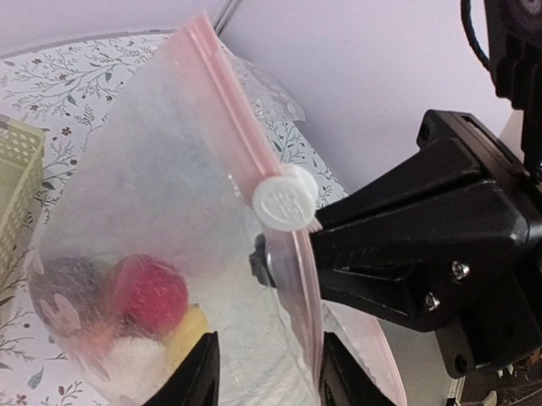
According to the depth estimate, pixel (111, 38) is 507 mm from the camera.
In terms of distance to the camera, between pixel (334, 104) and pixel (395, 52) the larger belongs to pixel (334, 104).
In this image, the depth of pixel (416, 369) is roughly 530 mm.
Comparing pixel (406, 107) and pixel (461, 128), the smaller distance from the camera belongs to pixel (461, 128).
